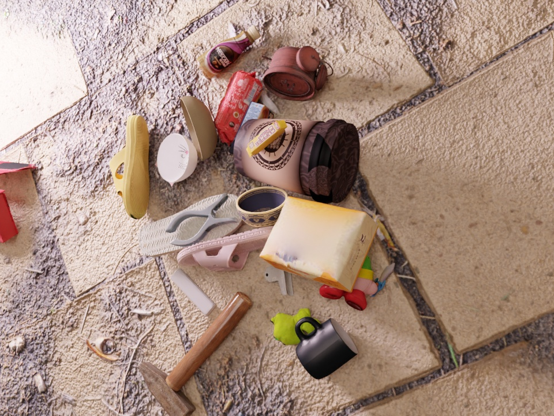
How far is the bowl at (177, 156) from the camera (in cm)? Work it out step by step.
Edge pixels: (172, 133), (172, 185)
Actual span ≈ 12.5 cm
Span in pixels = 185 - 133 = 52 px
Focal length ≈ 530 px
Depth = focal length · actual span / span in pixels = 530 · 12.5 / 52 = 127.4 cm
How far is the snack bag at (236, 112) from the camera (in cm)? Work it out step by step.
Edge pixels: (255, 72), (218, 136)
Actual span ≈ 17.2 cm
Span in pixels = √((255 - 218)² + (136 - 72)²) = 74 px
Depth = focal length · actual span / span in pixels = 530 · 17.2 / 74 = 123.2 cm
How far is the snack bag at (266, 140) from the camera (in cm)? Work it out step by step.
Edge pixels: (247, 152), (285, 121)
Actual span ≈ 9.7 cm
Span in pixels = √((285 - 247)² + (152 - 121)²) = 49 px
Depth = focal length · actual span / span in pixels = 530 · 9.7 / 49 = 104.9 cm
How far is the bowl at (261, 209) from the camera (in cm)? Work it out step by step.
Edge pixels: (235, 205), (283, 205)
Actual span ≈ 10.4 cm
Span in pixels = 283 - 235 = 48 px
Depth = focal length · actual span / span in pixels = 530 · 10.4 / 48 = 114.8 cm
